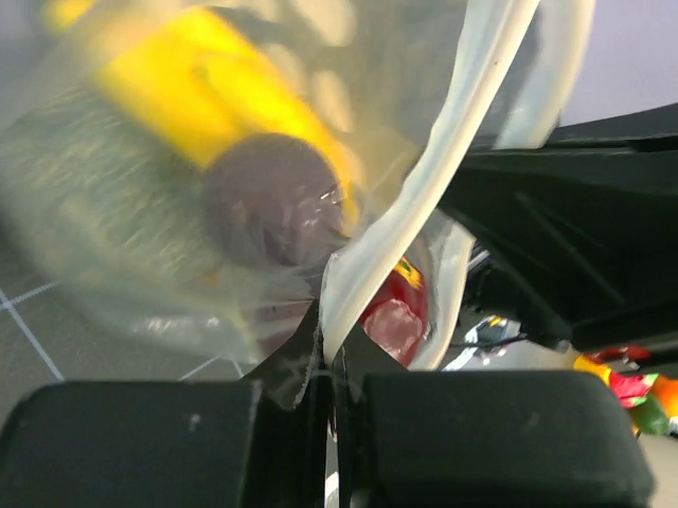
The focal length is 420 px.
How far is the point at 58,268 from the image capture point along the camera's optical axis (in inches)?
10.06

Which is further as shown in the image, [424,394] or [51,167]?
[51,167]

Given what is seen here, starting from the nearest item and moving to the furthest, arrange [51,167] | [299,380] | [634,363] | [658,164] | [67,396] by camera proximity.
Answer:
[67,396], [299,380], [658,164], [634,363], [51,167]

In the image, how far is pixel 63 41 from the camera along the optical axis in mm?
217

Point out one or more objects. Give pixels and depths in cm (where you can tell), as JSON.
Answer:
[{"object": "dark-red fruit", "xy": [270, 202]}, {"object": "blurred grey-green melon", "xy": [96, 202], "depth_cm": 24.5}, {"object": "banana", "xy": [202, 74]}, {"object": "pale zipper strip", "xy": [445, 170]}]

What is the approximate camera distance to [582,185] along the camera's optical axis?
0.109 metres

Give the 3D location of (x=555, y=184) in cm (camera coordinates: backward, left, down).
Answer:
(-11.4, -5.9, -2.0)

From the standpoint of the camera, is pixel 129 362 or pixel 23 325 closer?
pixel 23 325

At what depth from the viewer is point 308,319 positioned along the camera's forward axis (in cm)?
11.9

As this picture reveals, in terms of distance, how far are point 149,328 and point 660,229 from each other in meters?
0.290

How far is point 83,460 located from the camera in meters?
0.030

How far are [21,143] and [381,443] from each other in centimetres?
27.3

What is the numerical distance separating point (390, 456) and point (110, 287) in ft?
0.928

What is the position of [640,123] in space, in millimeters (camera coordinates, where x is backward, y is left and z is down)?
(-114, -83, -37)

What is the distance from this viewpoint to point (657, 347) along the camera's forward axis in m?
0.119

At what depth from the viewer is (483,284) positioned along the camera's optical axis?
20.03 inches

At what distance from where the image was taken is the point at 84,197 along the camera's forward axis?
0.242 m

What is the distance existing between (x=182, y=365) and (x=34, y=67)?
0.213m
